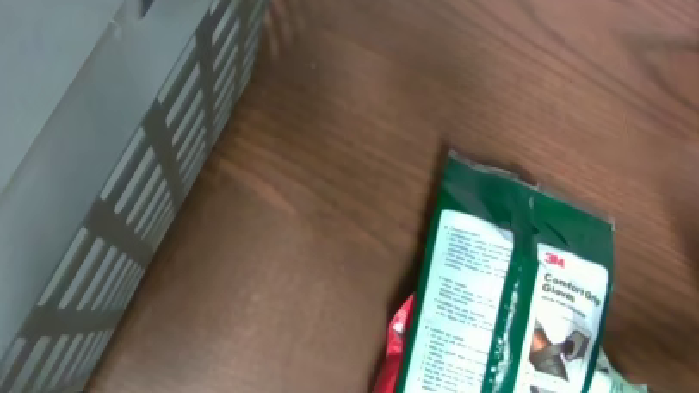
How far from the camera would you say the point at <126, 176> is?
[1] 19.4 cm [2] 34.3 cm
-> 1
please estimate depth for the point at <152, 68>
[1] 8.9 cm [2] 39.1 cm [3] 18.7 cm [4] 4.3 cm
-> 3
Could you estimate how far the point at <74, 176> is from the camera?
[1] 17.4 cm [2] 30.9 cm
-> 1
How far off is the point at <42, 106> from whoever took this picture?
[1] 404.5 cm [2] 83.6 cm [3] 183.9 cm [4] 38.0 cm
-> 4
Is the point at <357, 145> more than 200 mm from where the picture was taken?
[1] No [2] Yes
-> 2
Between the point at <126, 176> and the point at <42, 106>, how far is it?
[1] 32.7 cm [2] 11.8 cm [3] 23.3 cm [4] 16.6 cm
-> 3
